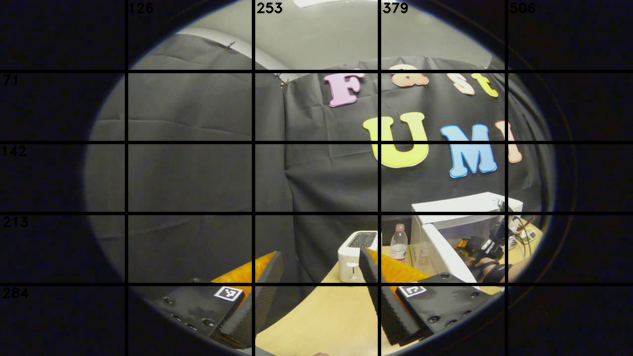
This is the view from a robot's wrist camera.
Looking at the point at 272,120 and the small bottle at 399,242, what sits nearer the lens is the small bottle at 399,242.
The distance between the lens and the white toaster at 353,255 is 17.5in.
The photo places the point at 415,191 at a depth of 26.7in.
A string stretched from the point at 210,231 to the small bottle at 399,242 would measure 28.5in.
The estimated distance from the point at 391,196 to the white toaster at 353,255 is 16.6in.
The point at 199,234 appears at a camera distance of 17.8in.
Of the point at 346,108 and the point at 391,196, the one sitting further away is the point at 346,108.
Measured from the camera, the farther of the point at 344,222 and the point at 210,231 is the point at 344,222.
